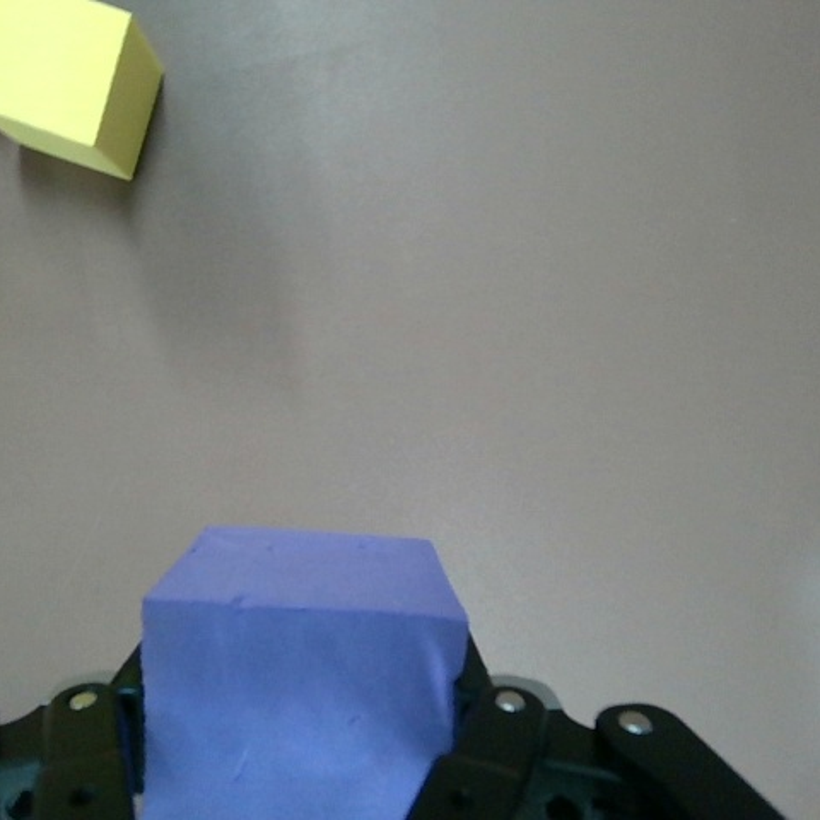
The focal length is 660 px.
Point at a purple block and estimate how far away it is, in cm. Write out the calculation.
Pixel: (304, 653)
Opposite edges: (144, 673), (458, 673)
Span in pixels = 458 - 144 = 314 px
Real span ≈ 5.7 cm
Distance = focal length · real span / span in pixels = 660 · 5.7 / 314 = 12.0 cm
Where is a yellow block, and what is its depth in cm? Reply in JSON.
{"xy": [62, 72], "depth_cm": 29.1}
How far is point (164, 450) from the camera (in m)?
0.374
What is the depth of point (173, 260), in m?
0.362
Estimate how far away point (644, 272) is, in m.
0.373
